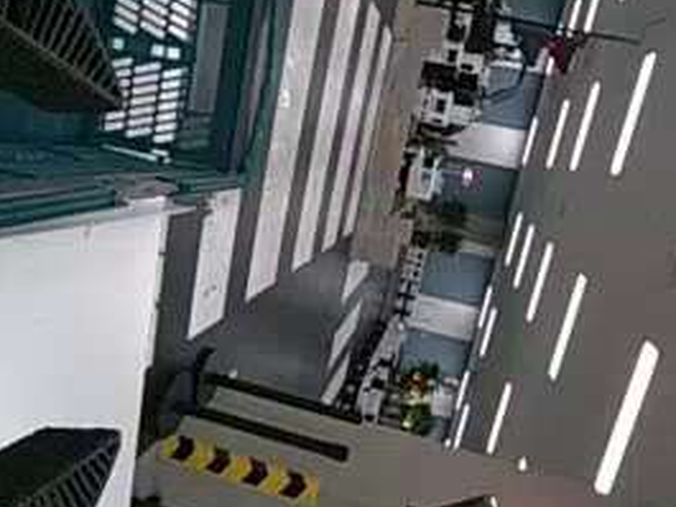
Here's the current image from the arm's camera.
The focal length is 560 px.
Question: How far away from the viewer does point <220, 307> sit in m?
Answer: 3.03

Question: Compare point <258, 439> with point <649, 383>: which one is closer to the camera?
Answer: point <258, 439>

Question: I need to know: is point <121, 485> over 1 m from the camera?
Answer: No.

Question: distance point <434, 126> and point <394, 31>
In m, please.
Answer: 3.88

Question: Hey, which is nearer the camera, point <434, 126> or point <394, 31>?
Answer: point <394, 31>

Question: How far does point <258, 439> sit from point <649, 383> in m?
Answer: 2.80

